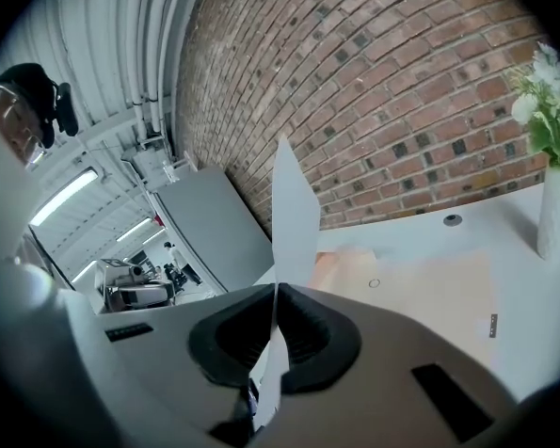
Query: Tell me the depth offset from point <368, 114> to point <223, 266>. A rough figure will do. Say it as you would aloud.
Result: fifty-eight centimetres
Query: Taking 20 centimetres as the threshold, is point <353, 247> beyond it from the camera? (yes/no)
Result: yes
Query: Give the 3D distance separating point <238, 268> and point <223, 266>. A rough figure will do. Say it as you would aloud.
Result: eleven centimetres
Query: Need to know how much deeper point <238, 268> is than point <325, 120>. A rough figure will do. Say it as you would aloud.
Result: fifty-four centimetres
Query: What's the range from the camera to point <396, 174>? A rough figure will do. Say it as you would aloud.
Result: thirty-eight centimetres
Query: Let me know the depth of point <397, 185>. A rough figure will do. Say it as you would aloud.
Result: forty centimetres
